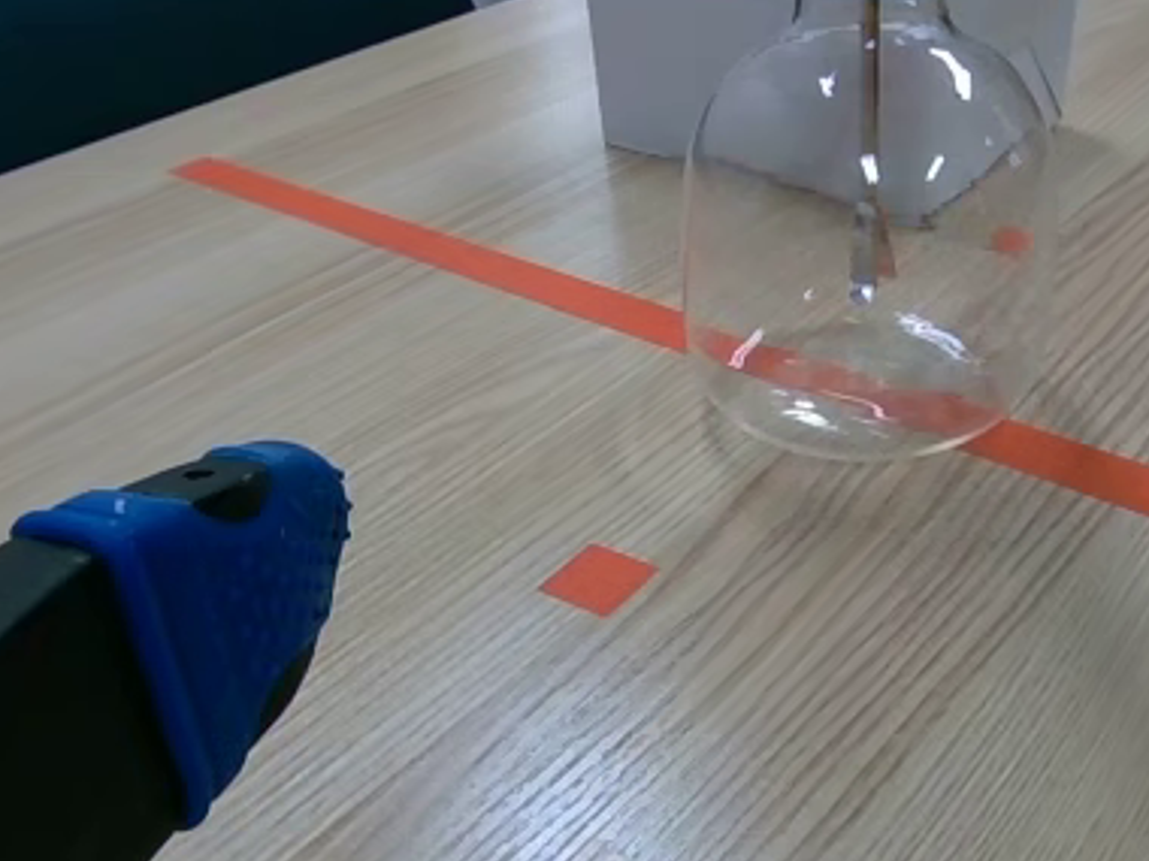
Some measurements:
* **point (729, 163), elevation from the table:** 7.6 centimetres
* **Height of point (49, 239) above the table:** 0.0 centimetres
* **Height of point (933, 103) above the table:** 8.9 centimetres
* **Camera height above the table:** 17.1 centimetres
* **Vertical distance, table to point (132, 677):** 11.2 centimetres
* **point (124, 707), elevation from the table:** 11.1 centimetres
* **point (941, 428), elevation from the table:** 1.6 centimetres
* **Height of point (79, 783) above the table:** 11.0 centimetres
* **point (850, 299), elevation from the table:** 5.3 centimetres
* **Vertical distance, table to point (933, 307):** 5.1 centimetres
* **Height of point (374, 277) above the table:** 0.0 centimetres
